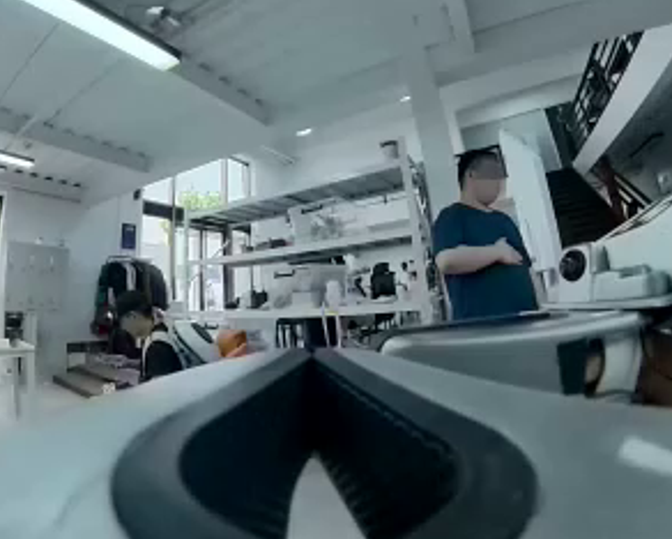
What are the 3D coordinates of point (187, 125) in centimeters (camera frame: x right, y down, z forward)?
(-160.4, -149.3, 330.8)

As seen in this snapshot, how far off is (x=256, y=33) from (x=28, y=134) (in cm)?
270.6

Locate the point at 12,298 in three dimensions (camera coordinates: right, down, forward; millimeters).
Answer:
(-4257, 652, 3700)

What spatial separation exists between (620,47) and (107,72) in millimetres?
6281

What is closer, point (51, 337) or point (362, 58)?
point (362, 58)

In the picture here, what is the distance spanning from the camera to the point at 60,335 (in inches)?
172.04

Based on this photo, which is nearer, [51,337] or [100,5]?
[100,5]

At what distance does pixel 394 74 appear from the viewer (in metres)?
2.55

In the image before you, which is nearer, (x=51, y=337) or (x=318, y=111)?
(x=318, y=111)

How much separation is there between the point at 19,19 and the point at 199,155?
2411 millimetres

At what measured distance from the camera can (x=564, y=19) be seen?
1.98 meters

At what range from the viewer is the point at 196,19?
179.3 cm

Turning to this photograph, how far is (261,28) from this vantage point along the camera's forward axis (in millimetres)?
1995

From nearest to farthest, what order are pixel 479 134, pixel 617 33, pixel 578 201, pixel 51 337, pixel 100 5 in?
pixel 100 5
pixel 617 33
pixel 51 337
pixel 578 201
pixel 479 134

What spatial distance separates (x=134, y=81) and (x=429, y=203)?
8.614 feet

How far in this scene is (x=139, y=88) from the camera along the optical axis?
2.47 metres

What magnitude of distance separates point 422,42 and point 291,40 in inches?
41.74

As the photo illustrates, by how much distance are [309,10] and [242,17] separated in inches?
18.12

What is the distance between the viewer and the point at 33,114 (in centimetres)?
251.2

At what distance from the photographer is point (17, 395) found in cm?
252.3

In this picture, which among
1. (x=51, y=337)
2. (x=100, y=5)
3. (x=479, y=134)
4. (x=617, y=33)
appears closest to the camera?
(x=100, y=5)

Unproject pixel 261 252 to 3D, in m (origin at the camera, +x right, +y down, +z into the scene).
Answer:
(-0.547, -0.116, 2.548)

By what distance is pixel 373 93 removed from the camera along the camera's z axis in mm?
2678
